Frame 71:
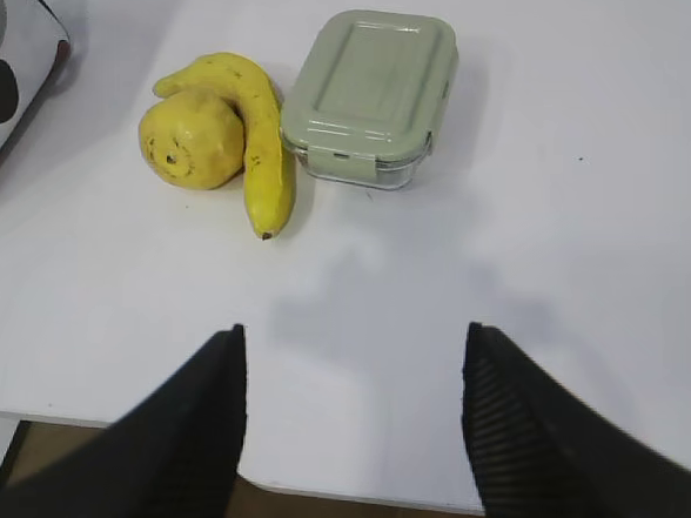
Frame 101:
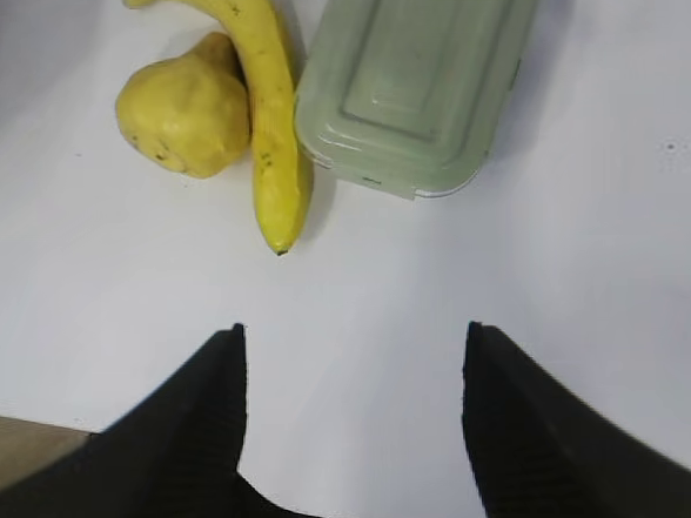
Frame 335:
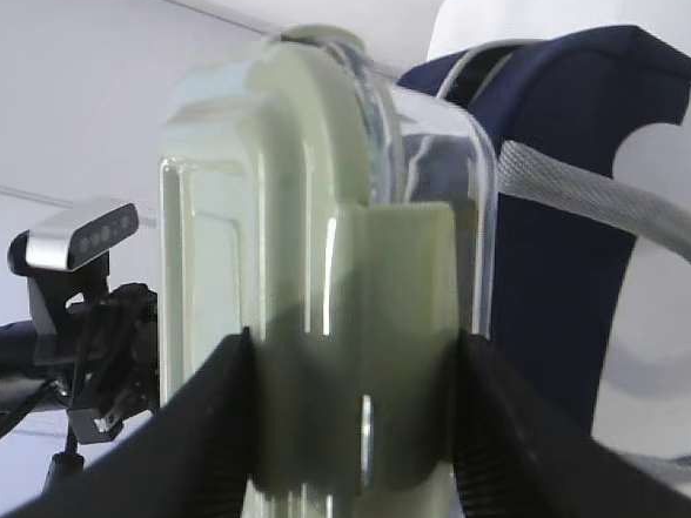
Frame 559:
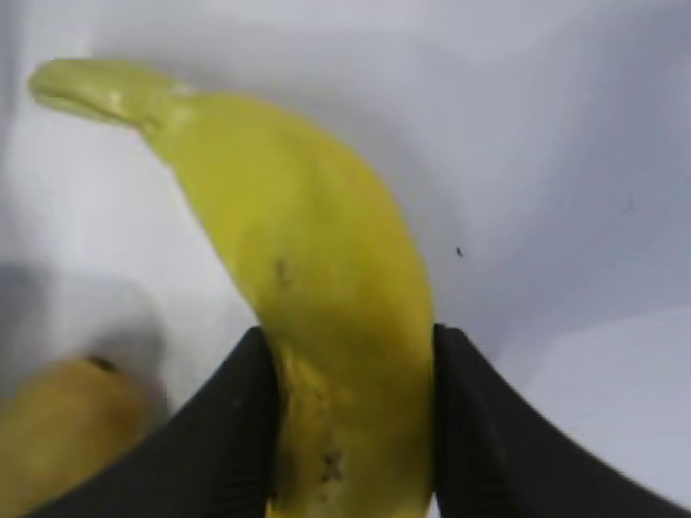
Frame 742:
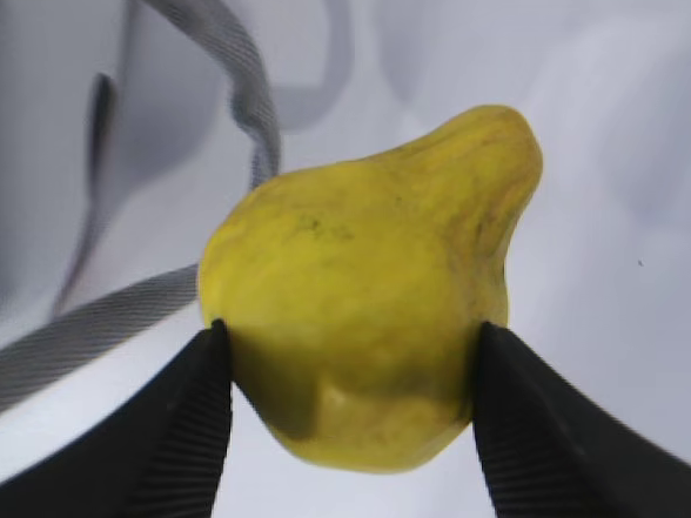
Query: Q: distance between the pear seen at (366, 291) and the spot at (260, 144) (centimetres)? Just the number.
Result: 17.8
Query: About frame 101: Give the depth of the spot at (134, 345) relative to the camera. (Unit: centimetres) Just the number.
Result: 36.1
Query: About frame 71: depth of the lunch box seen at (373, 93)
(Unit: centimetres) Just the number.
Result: 38.1
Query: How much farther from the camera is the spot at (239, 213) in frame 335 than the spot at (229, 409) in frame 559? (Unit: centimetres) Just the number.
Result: 3.0
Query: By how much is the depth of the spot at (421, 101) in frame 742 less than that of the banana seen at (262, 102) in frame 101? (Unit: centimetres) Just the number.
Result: 6.9
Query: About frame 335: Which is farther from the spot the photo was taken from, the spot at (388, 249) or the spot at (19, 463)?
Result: spot at (19, 463)
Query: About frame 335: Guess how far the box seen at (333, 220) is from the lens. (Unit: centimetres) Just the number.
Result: 9.3
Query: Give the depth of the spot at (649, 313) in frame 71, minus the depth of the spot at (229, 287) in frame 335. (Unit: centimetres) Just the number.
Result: 22.0
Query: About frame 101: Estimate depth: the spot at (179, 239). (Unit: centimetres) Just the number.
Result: 36.1
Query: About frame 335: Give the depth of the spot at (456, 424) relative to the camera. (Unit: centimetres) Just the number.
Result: 10.7
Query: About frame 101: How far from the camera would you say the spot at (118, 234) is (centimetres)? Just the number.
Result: 36.6
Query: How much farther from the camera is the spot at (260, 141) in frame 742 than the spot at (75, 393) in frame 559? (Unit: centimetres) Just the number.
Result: 13.9
